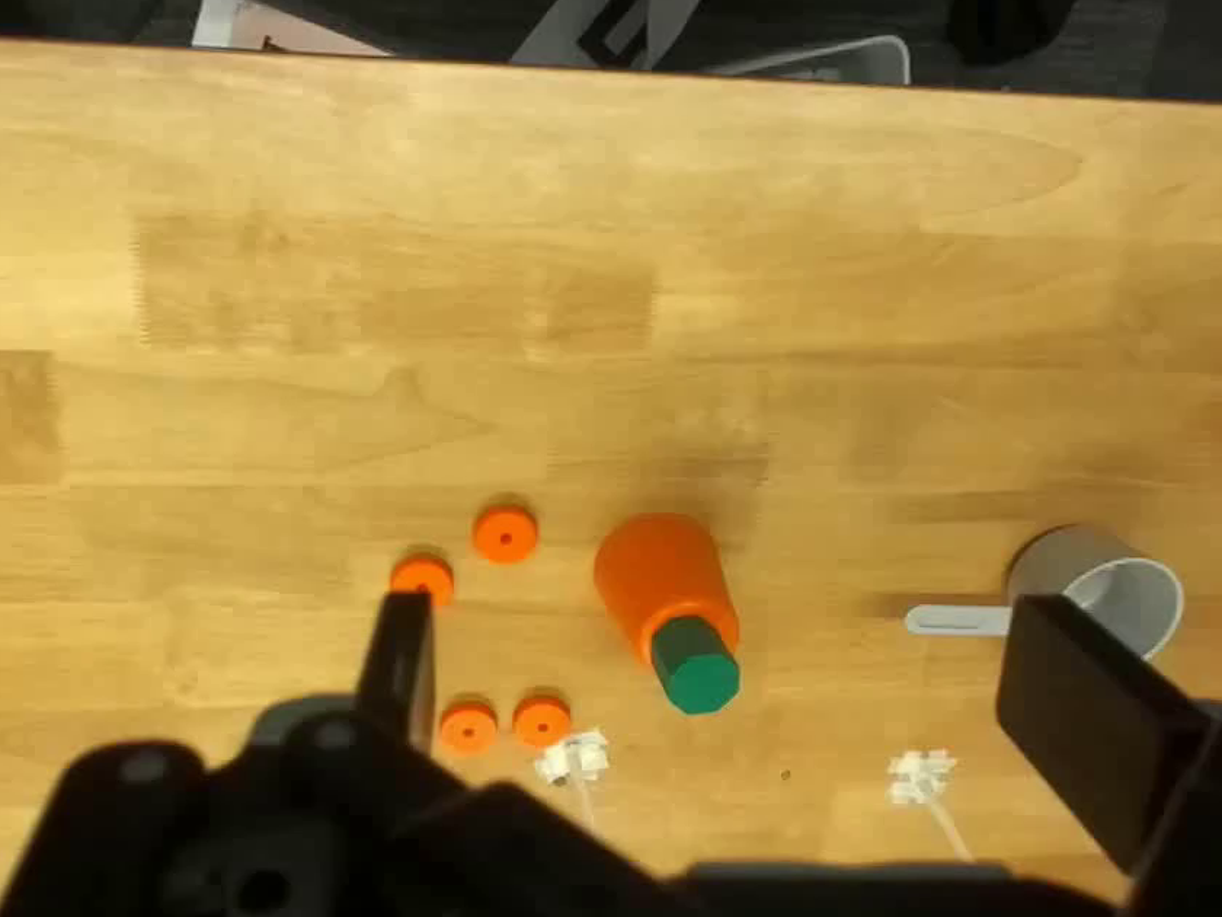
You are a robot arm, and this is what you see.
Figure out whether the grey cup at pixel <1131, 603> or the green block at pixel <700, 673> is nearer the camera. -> The green block
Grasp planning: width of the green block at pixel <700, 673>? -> 2.0 in
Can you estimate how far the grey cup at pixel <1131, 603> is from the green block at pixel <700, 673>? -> 12.7 in
